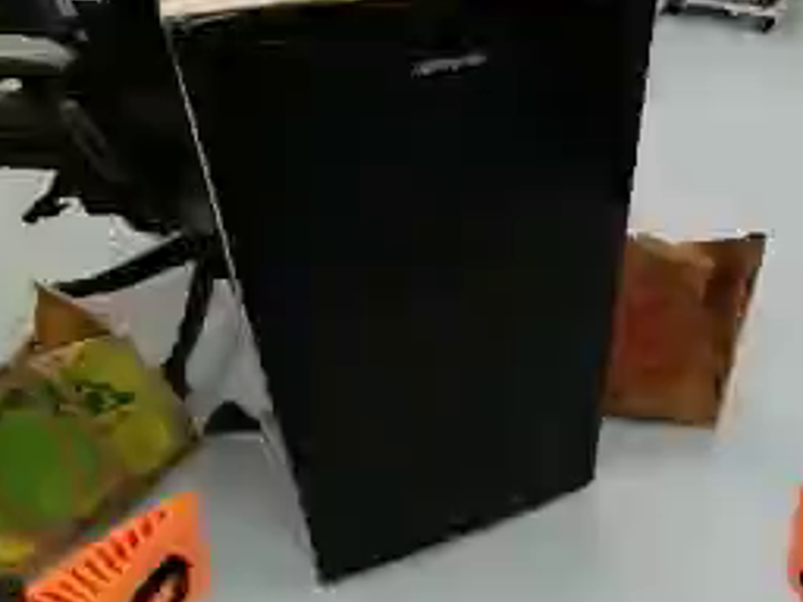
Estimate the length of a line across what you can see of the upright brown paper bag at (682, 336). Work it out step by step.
Real size ≈ 32.9 cm
Edge pixels: (670, 423), (696, 239)
Apparent size = √((696 − 670)² + (423 − 239)²) = 186 px
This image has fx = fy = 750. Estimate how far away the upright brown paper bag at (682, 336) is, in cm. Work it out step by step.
Distance = focal length × real size / apparent size = 750 × 32.9 / 186 = 132.7 cm
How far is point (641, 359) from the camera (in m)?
1.292
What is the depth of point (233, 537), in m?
1.171
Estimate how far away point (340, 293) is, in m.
0.789
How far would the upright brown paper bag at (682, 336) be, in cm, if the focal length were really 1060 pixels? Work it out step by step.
Distance = focal length × real size / apparent size = 1060 × 32.9 / 186 = 187.5 cm
